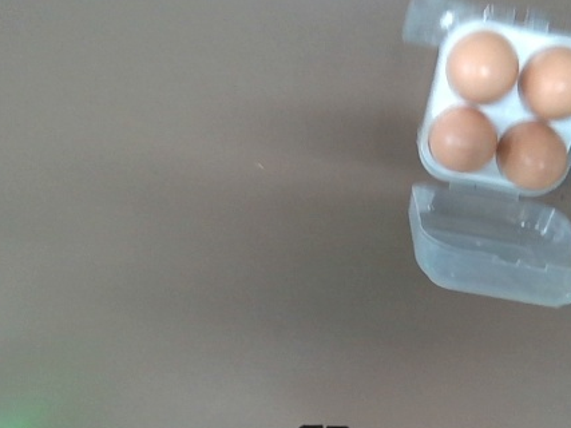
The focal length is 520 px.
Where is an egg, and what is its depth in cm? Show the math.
Location: (480, 60)
Opposite edges: (456, 92), (507, 41)
Apparent span = √((507 − 456)² + (92 − 41)²) = 72 px
Actual span ≈ 4.1 cm
Depth = focal length × actual span / apparent span = 520 × 4.1 / 72 = 29.6 cm
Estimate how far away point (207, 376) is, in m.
0.483
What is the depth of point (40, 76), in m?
0.358
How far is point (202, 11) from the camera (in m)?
0.336
